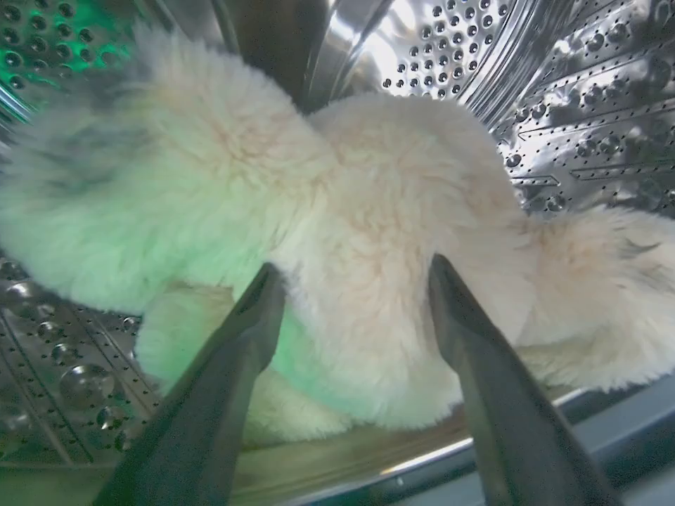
How far is pixel (604,424) from where the picture was taken?
1) 228 mm
2) 109 mm
Answer: 2)
camera to pixel (669,474) distance pls
1) 187 mm
2) 370 mm
3) 95 mm
4) 730 mm
Answer: 3)
Give the depth of pixel (259,483) relative to the camera.
1) 197 mm
2) 110 mm
Answer: 2)
